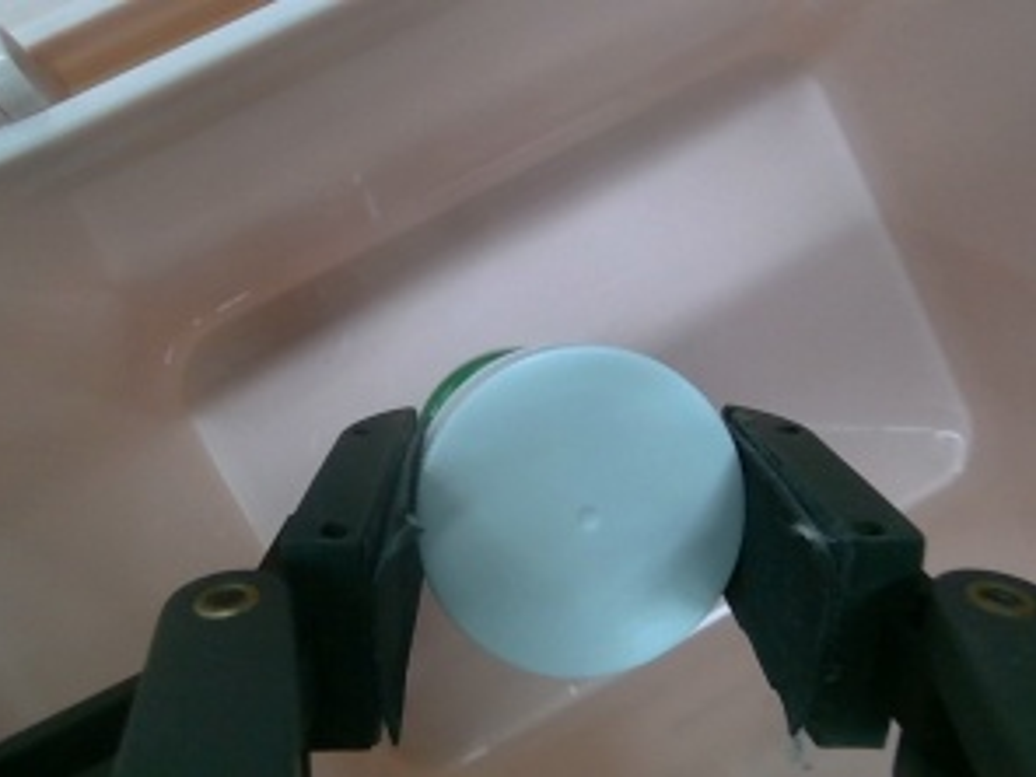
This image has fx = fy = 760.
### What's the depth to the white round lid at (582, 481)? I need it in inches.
About 3.6 in

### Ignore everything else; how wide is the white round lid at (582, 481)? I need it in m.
About 0.040 m

